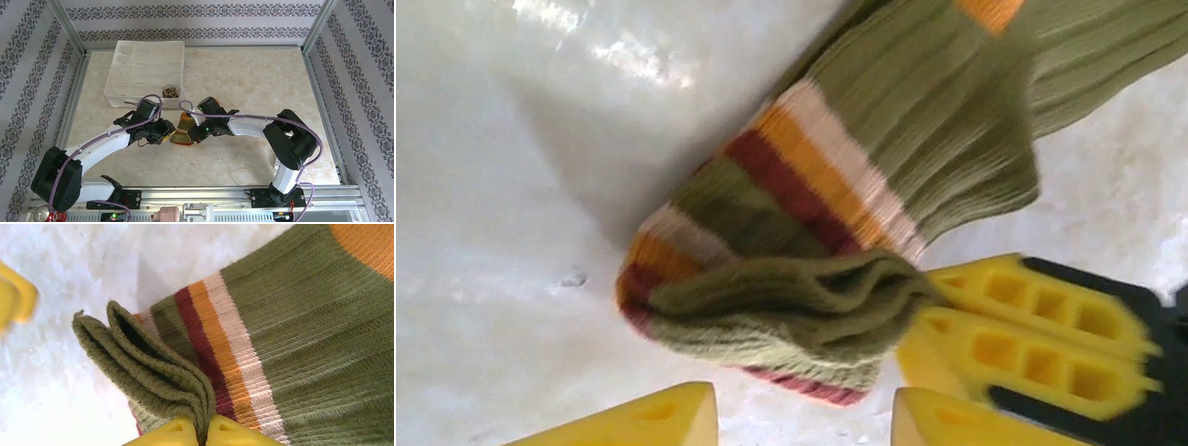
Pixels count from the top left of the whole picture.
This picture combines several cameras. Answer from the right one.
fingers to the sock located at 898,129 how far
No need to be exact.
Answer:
0.09 metres
